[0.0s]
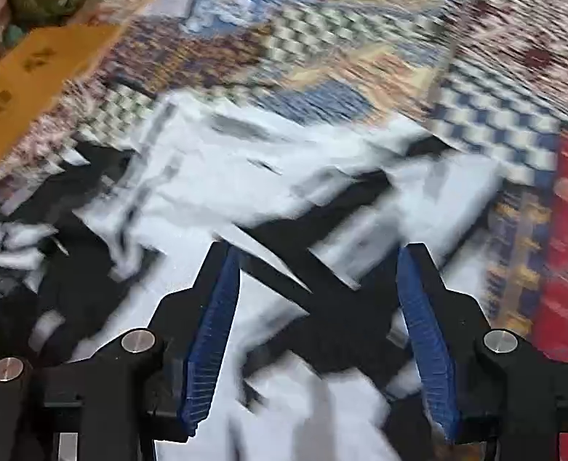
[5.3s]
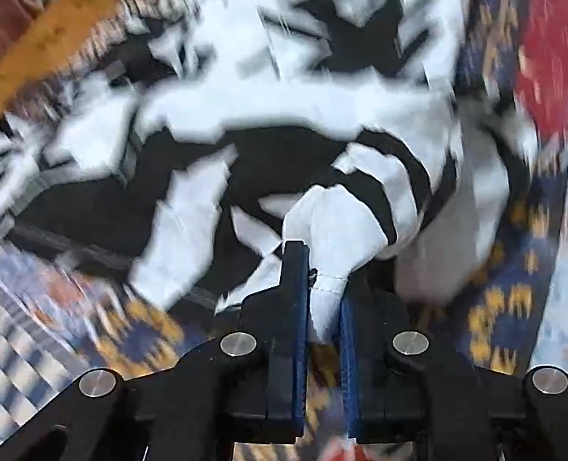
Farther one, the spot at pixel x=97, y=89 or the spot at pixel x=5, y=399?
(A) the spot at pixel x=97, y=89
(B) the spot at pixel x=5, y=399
(A)
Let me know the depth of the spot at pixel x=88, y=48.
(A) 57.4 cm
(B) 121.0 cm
(A)
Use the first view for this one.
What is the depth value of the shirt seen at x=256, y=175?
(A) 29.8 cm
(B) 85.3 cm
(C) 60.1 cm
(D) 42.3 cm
(A)
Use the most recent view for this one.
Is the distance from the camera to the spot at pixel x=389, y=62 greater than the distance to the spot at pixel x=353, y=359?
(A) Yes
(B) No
(A)
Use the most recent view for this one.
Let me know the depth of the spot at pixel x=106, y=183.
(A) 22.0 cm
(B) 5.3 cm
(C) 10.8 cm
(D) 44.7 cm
(A)
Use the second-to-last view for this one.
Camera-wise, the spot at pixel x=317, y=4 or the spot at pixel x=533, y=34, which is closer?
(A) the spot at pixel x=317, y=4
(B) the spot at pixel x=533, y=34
(B)
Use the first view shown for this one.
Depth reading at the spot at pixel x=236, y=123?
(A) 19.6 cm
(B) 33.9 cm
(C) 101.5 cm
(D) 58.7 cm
(B)
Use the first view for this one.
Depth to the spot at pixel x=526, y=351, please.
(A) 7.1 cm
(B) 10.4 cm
(A)
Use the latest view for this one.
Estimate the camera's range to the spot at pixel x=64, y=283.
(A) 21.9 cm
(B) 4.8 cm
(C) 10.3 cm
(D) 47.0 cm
(A)
